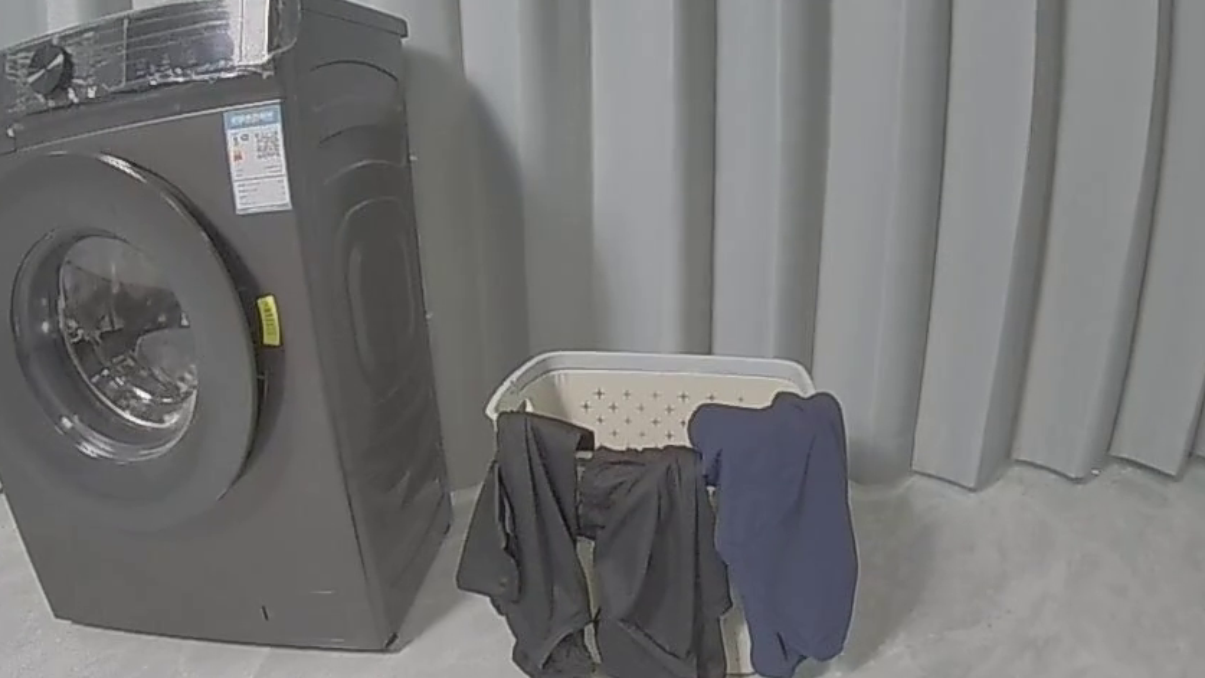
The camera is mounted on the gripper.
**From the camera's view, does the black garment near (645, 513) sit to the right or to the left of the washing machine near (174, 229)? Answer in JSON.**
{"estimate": "right"}

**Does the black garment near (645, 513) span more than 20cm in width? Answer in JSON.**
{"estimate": true}

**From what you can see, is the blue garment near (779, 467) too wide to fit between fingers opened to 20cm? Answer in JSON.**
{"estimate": false}

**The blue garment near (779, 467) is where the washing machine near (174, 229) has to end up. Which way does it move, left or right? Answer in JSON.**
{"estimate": "right"}

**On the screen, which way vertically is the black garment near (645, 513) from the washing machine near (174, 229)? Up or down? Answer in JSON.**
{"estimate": "down"}

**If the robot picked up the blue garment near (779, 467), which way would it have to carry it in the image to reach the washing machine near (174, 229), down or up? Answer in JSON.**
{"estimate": "up"}

